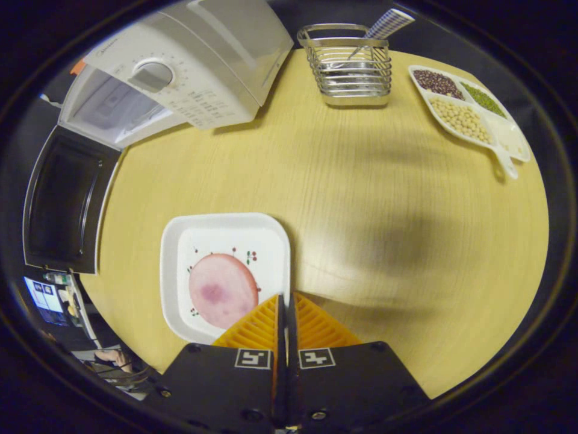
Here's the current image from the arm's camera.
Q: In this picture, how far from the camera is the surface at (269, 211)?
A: 16.9 centimetres, roughly.
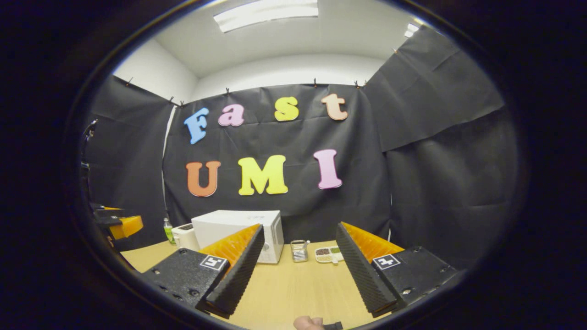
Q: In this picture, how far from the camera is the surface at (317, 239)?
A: 83.1 centimetres, roughly.
